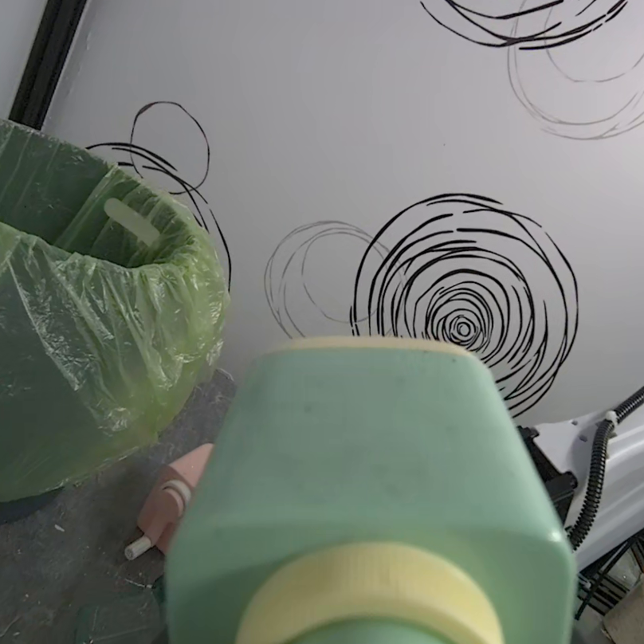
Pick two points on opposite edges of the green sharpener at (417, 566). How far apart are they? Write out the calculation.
Real size ~ 5.4 cm
Opposite edges: (166, 566), (575, 566)
Apparent size = 575 - 166 = 409 px
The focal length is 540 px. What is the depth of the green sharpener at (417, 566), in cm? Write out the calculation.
Depth = focal length * real size / apparent size = 540 * 5.4 / 409 = 7.1 cm
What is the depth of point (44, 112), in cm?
75.6
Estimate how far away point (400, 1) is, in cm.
66.8
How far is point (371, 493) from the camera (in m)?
0.072
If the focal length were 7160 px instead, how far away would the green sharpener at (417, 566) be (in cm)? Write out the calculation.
Depth = focal length * real size / apparent size = 7160 * 5.4 / 409 = 94.5 cm
